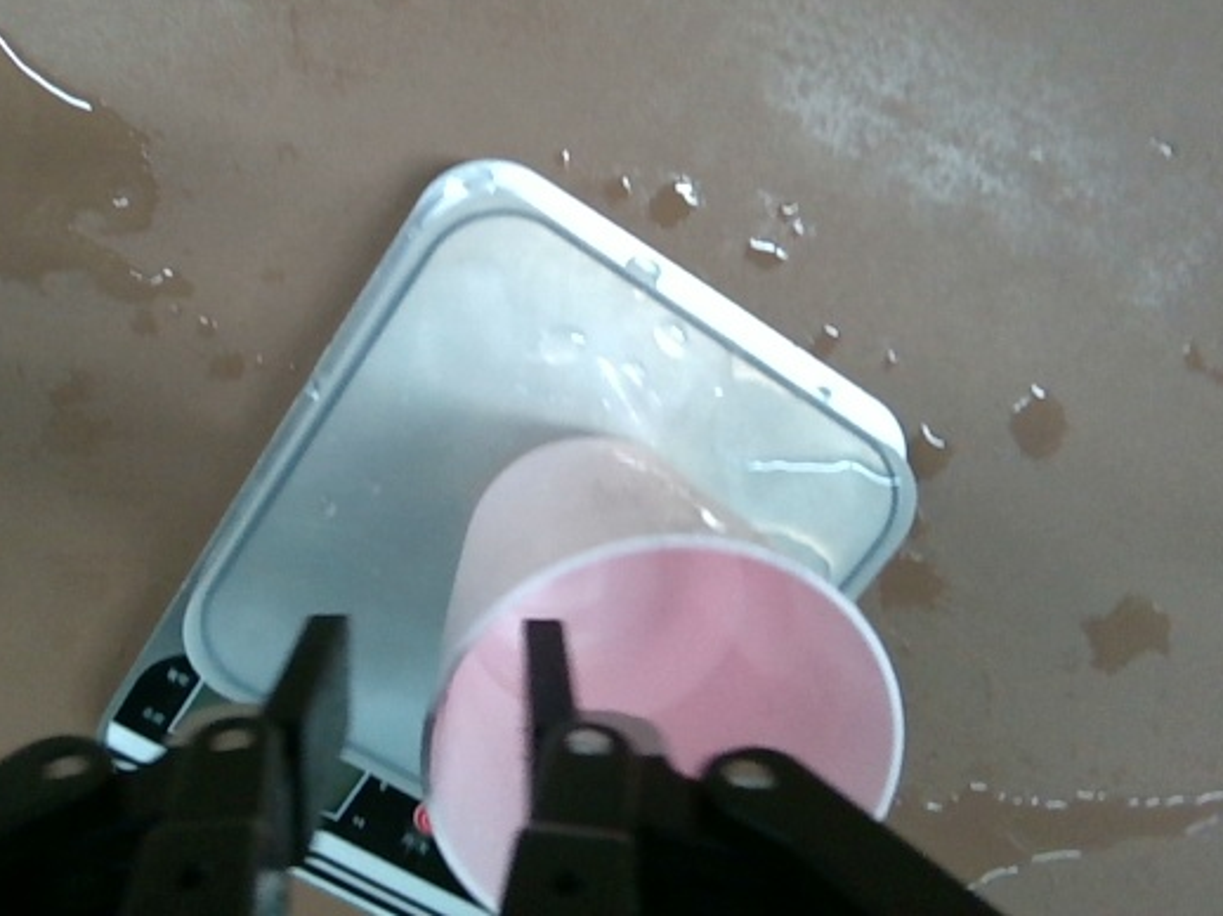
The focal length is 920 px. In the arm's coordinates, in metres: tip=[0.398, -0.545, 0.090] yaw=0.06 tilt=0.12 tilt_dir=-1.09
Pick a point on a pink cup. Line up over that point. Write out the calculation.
Pink cup: pixel (674, 695)
Spot straight below the gripper: (434, 682)
Error right in the picture: about 0.055 m
Error up in the picture: about -0.027 m
Picture right, in the arm's axes = (cos(yaw), sin(yaw)) = (cos(0.06), sin(0.06)) = (0.998, 0.060)
Picture up, in the arm's axes = (-sin(yaw), cos(yaw)) = (-0.060, 0.998)
Move = error right * picture right + error up * picture up = 0.055 * (0.998, 0.060) + (-0.027) * (-0.060, 0.998) = (0.057, -0.024) m
New position = tip + move = (0.398, -0.545) + (0.057, -0.024) = (0.455, -0.569) m
Distance to move = sqrt(0.057^2 + (-0.024)^2) = 0.062 m
Lined up before moving (within 0.02 m)? 0.062 >= 0.02, so no
